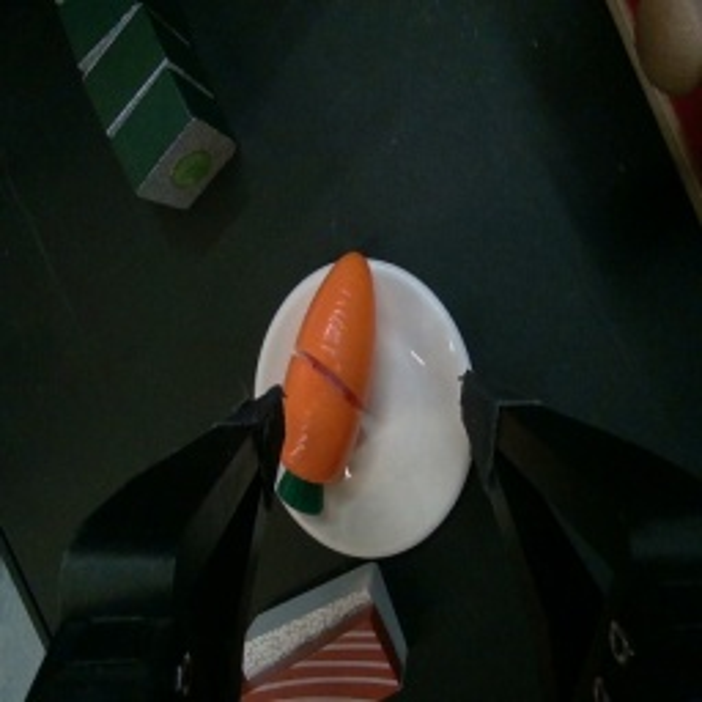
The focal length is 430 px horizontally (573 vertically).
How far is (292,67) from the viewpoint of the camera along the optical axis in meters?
0.22

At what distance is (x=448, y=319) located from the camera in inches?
7.72

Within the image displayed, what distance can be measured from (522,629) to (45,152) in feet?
1.12

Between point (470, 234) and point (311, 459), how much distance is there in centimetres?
10.5

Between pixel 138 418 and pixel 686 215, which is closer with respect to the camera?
pixel 686 215

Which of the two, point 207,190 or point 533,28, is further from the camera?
point 207,190

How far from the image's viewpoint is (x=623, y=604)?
73 mm

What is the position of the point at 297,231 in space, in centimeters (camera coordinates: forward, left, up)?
(22.2, 2.7, 4.7)

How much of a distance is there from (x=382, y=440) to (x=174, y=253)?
142 millimetres

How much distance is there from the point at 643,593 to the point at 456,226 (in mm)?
149

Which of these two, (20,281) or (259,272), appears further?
(20,281)

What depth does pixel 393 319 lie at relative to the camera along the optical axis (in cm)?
20.4

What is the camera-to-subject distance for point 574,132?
0.18 metres

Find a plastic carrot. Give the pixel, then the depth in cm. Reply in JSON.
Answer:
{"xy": [327, 371], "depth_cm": 18.2}

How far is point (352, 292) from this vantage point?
0.613ft

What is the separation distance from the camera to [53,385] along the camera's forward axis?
0.27m

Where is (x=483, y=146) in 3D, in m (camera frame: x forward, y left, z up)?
(0.195, -0.061, 0.070)

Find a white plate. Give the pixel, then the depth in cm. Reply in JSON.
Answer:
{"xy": [412, 440], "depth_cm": 20.4}

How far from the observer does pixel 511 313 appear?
7.66 inches
